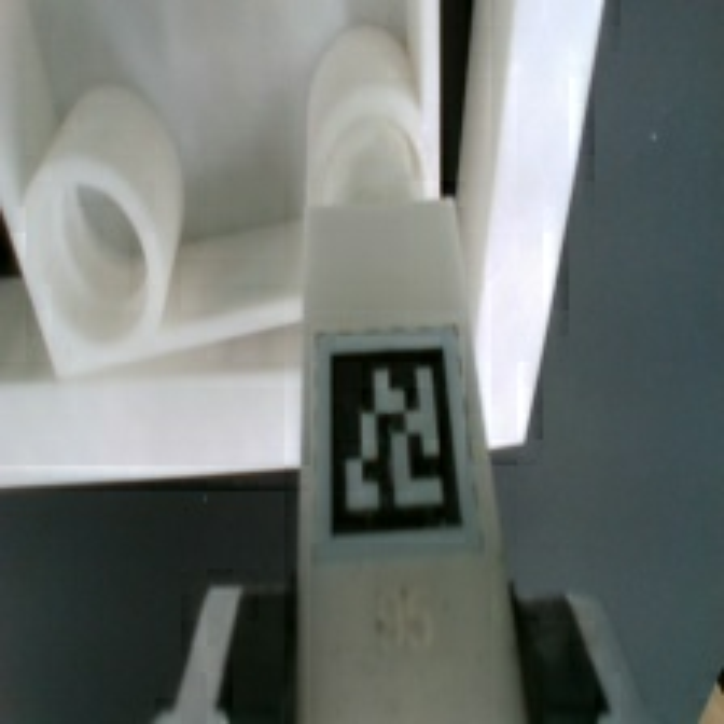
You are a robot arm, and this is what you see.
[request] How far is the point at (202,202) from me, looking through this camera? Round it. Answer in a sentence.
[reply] The camera sees the point at (202,202) at a depth of 15 cm.
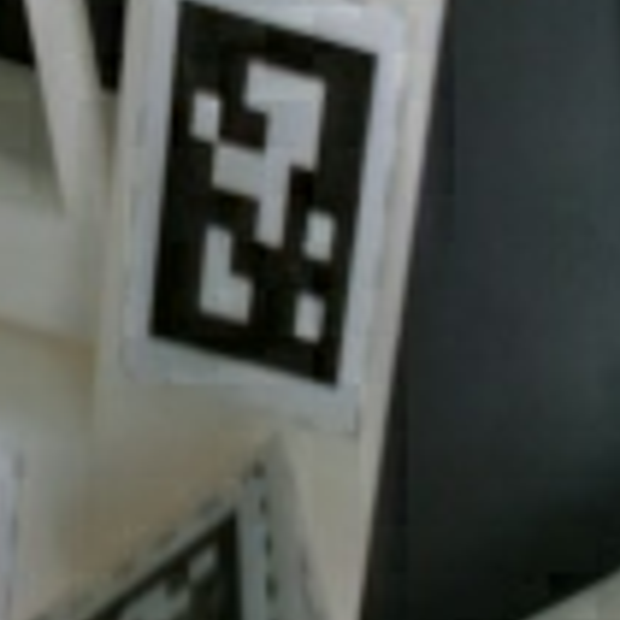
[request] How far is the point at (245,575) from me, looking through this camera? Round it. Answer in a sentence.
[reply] The camera sees the point at (245,575) at a depth of 8 cm.
